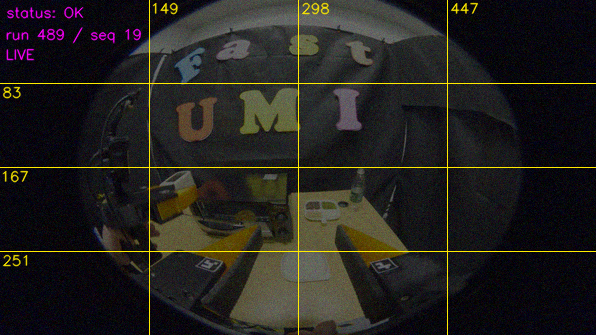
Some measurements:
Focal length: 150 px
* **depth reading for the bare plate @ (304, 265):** 36.2 centimeters
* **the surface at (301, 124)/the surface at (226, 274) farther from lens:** the surface at (301, 124)
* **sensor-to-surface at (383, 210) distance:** 104.7 centimeters
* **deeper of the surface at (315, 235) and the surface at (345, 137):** the surface at (345, 137)
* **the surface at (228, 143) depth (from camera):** 81.6 centimeters
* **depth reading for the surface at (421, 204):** 68.9 centimeters
